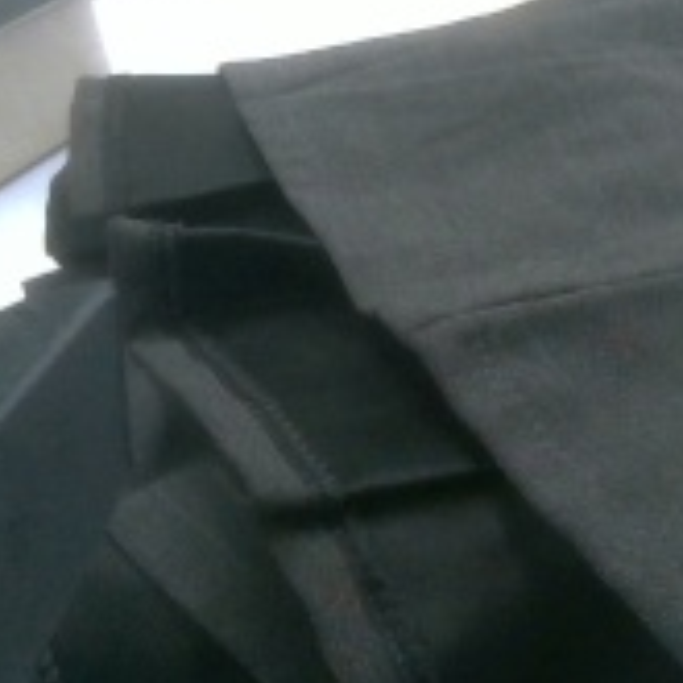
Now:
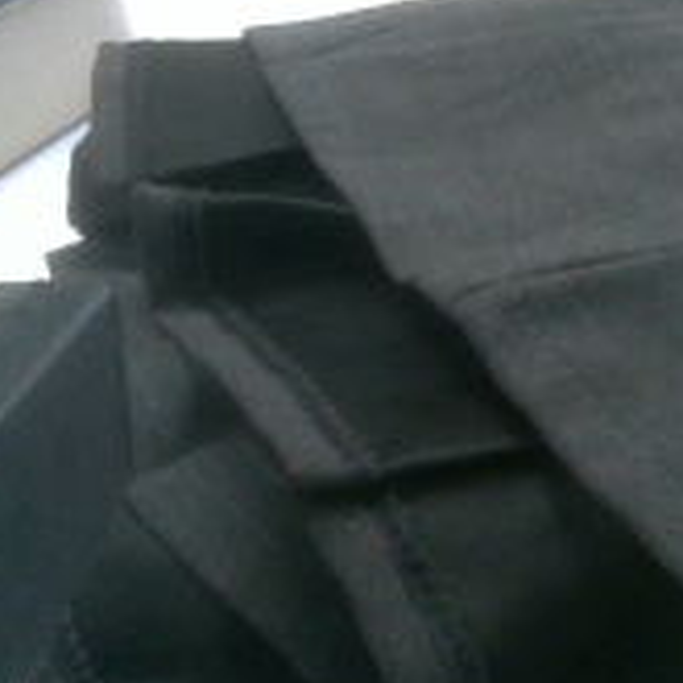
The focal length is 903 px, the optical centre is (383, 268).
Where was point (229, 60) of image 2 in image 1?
[204, 95]
